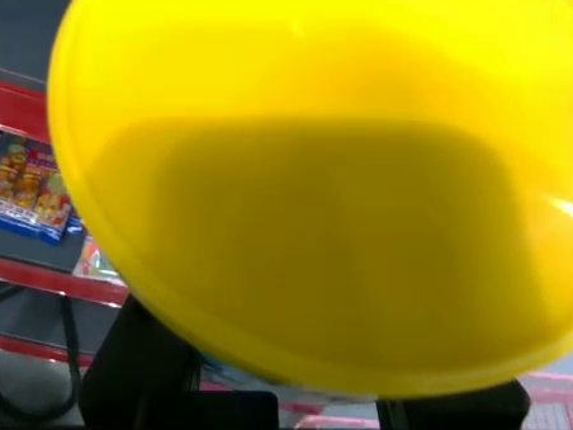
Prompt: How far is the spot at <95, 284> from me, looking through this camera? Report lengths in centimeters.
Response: 66.7cm

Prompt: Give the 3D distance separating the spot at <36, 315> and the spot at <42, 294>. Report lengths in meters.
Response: 0.051m

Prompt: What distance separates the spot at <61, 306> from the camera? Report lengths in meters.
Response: 0.982m

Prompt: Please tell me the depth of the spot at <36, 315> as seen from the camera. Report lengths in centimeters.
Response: 96.0cm

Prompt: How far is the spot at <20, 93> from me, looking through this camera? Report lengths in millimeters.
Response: 307mm

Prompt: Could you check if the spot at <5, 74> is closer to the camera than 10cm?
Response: no

